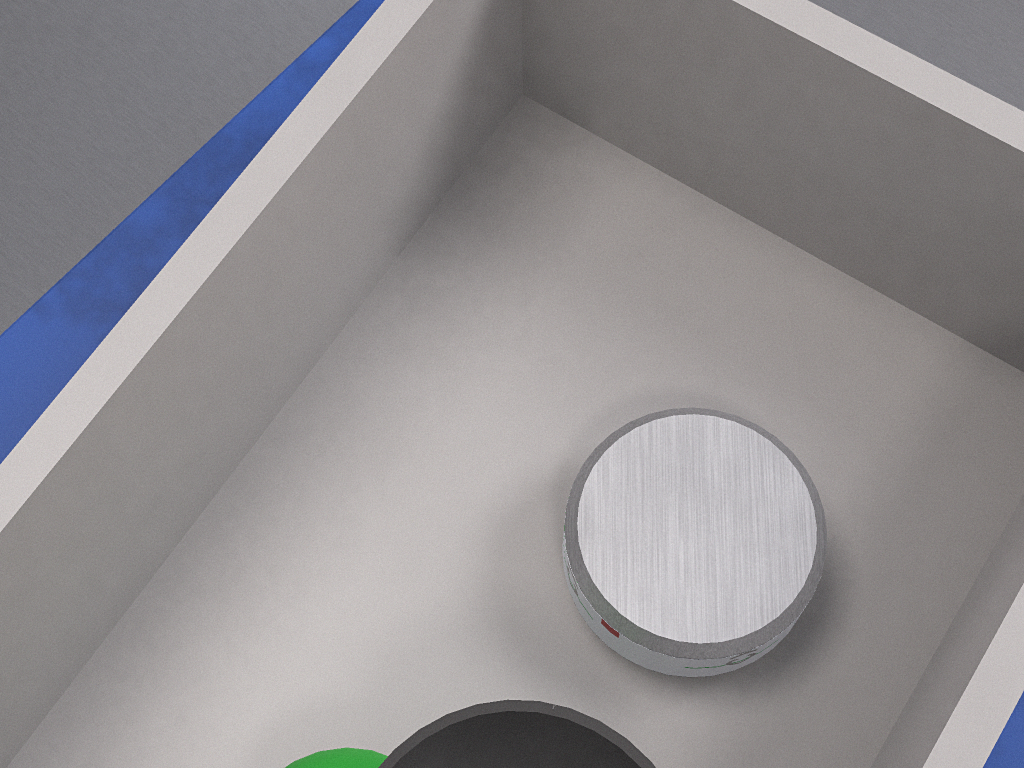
1. Which is further into the scene, the surface at [409, 315] or the surface at [244, 3]?
surface at [244, 3]
2. dist the can at [693, 541] to the surface at [409, 315]? [m]
0.141
3. So how far away from us is the surface at [451, 168] in this picture? [m]
0.584
4. Compute the depth of the can at [693, 541] in camera coordinates. [m]
0.504
5. Less than 0.2 meters between the lens and the surface at [751, 694]? True or false?
False.
6. If I drew a straight line from the surface at [451, 168] to the surface at [697, 605], how long would it be? [m]
0.191
7. Straight-line distance, the surface at [165, 756] to the surface at [675, 155]? [m]
0.278
